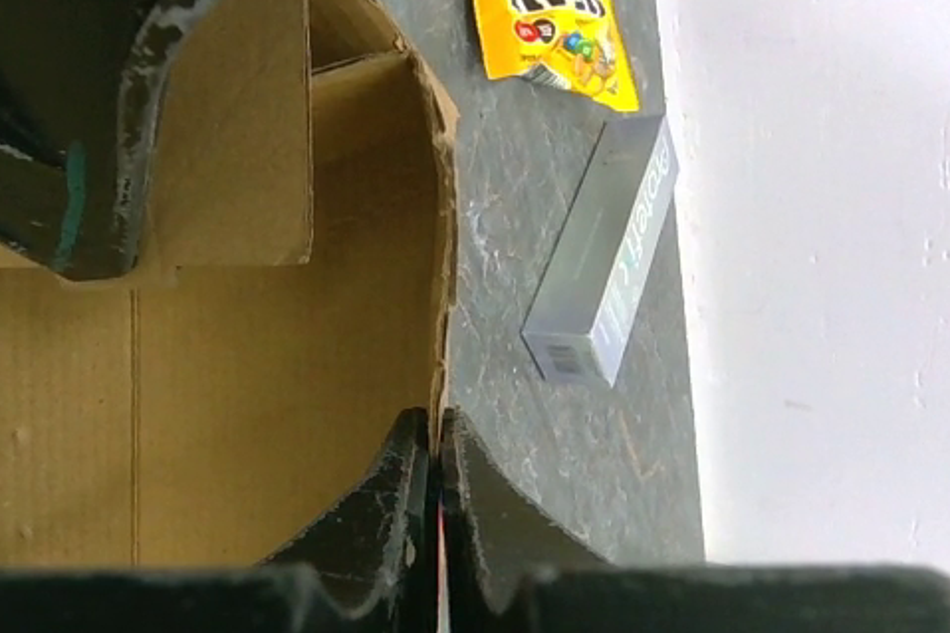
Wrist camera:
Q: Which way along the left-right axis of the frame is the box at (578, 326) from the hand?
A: right
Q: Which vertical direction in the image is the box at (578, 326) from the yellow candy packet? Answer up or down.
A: down
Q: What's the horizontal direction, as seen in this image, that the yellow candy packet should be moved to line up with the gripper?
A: left
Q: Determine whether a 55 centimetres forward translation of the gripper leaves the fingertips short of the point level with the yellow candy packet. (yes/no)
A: No.
